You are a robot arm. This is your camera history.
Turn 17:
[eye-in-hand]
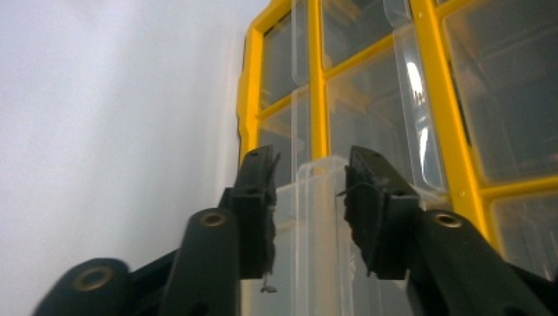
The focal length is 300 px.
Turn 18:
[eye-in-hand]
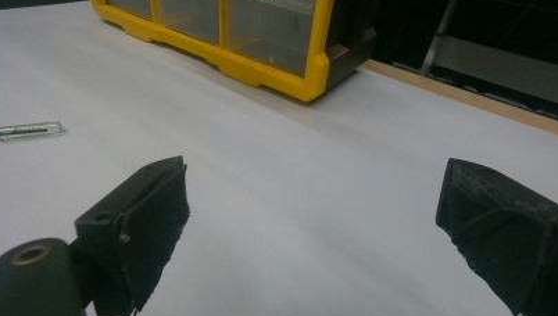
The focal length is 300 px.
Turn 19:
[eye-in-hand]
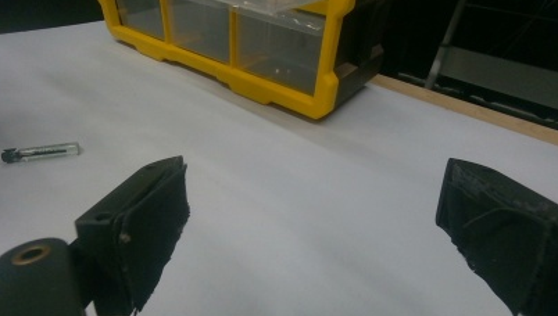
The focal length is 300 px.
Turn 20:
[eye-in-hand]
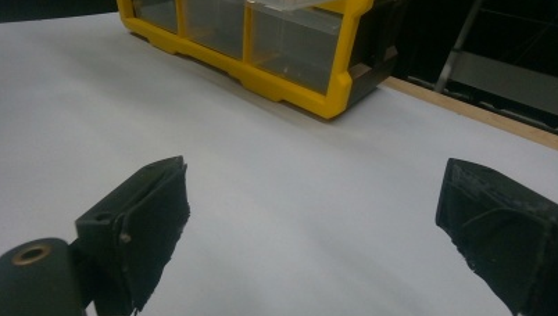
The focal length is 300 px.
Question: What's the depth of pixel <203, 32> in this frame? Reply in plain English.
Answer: The scene depth at pixel <203, 32> is 38.8 centimeters.

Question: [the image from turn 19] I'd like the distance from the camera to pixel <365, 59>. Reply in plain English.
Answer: The scene depth at pixel <365, 59> is 34.1 centimeters.

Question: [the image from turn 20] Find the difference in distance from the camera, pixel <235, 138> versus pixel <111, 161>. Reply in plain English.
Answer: How much farther pixel <235, 138> is than pixel <111, 161> from the camera: 4.1 centimeters.

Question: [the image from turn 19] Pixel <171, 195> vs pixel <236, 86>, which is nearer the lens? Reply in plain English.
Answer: Between pixel <171, 195> and pixel <236, 86>, the one closer to the camera is pixel <171, 195>.

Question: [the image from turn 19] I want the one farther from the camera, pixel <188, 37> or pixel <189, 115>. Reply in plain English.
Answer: Between pixel <188, 37> and pixel <189, 115>, the object deeper in the scene is pixel <188, 37>.

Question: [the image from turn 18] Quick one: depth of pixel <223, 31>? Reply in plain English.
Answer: The image puts pixel <223, 31> at a depth of 34.0 centimeters.

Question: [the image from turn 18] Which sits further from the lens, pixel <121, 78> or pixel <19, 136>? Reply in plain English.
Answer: From the camera's viewpoint, the farther of pixel <19, 136> and pixel <121, 78> is pixel <121, 78>.

